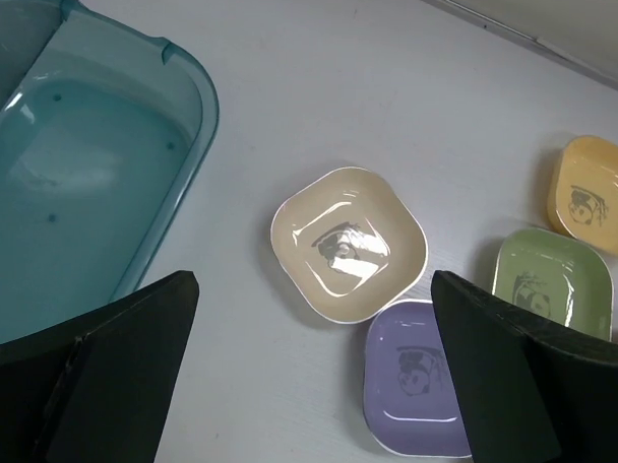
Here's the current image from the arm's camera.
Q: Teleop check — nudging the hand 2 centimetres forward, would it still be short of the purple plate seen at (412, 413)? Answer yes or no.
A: yes
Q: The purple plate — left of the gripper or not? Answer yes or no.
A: no
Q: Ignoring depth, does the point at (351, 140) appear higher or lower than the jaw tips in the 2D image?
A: higher
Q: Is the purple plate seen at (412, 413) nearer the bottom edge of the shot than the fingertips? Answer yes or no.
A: yes
